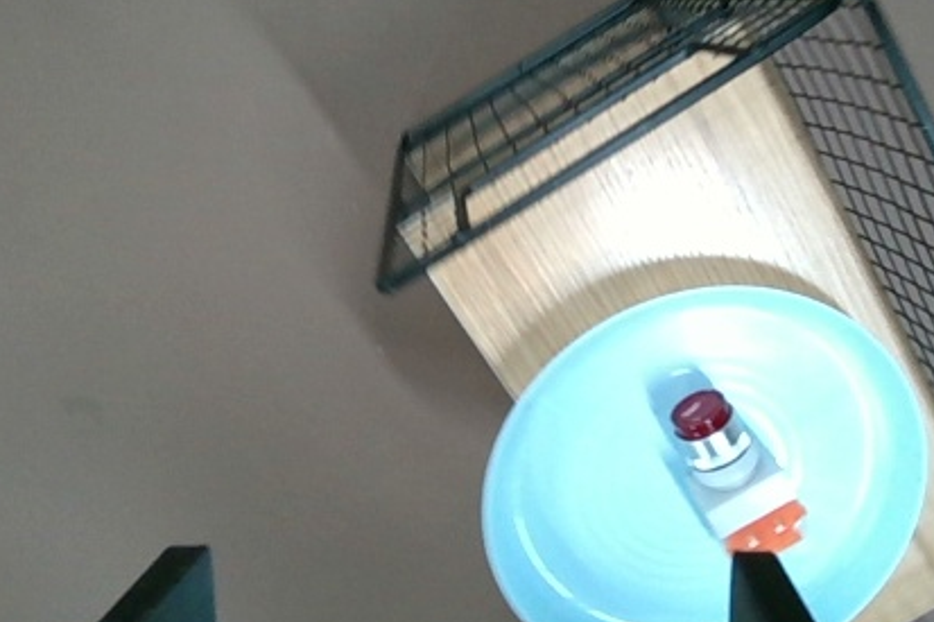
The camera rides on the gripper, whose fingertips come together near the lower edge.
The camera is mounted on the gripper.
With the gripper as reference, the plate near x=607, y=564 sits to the right.
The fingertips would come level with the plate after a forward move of 20.9 cm.
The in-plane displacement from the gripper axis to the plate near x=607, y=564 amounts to 4.5 cm right and 8.5 cm down.
